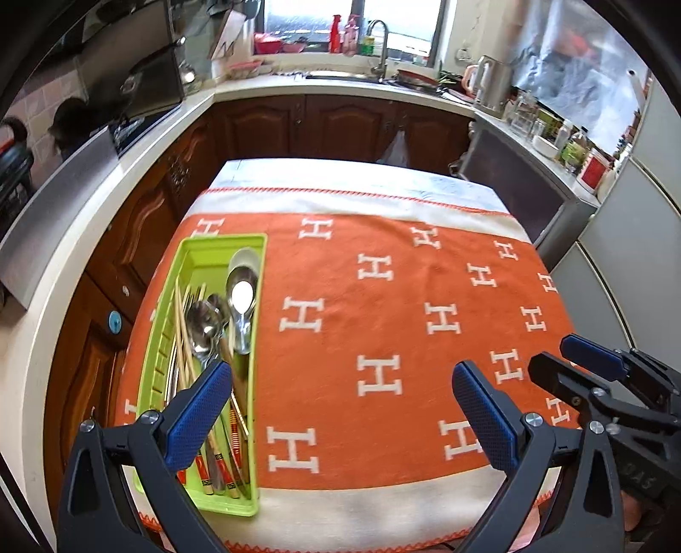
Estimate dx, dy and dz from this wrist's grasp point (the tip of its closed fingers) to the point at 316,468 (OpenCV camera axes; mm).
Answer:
(-21, 133, 70)

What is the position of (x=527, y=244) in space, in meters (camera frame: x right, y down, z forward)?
(0.394, -0.091, 0.439)

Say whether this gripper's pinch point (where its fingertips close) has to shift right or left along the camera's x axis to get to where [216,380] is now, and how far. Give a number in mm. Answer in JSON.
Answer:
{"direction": "left", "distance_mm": 51}

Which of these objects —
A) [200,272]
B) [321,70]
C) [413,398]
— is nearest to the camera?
[413,398]

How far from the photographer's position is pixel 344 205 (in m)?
0.429

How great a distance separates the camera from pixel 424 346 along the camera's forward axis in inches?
11.37

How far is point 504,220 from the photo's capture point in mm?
469

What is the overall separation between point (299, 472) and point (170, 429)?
18.5cm

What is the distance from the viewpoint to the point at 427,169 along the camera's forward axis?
1.091m

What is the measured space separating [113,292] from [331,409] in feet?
1.339

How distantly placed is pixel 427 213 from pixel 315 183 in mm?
218

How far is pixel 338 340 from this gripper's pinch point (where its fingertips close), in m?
0.156

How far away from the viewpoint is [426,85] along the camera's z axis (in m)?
0.894

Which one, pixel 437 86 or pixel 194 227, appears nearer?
pixel 194 227

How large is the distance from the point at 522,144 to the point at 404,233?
711 millimetres

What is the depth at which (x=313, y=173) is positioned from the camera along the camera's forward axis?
49.8 cm

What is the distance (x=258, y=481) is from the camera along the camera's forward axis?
0.610 ft

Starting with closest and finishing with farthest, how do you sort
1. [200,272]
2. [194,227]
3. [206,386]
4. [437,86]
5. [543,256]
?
1. [206,386]
2. [200,272]
3. [194,227]
4. [543,256]
5. [437,86]

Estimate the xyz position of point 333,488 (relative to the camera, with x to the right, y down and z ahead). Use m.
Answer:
(-0.005, 0.184, 0.190)

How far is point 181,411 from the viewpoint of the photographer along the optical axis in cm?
7.1

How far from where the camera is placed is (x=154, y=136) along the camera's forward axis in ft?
1.384

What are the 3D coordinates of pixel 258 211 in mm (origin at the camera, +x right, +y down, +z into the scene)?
(-132, -126, 404)

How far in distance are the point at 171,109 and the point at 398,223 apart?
0.777m

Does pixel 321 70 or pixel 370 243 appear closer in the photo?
pixel 370 243

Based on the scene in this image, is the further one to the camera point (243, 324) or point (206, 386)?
point (243, 324)

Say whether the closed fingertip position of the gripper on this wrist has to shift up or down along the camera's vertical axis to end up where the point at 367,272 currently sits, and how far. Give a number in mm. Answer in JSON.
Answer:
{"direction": "up", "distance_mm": 56}

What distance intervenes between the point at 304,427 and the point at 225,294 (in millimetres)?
182
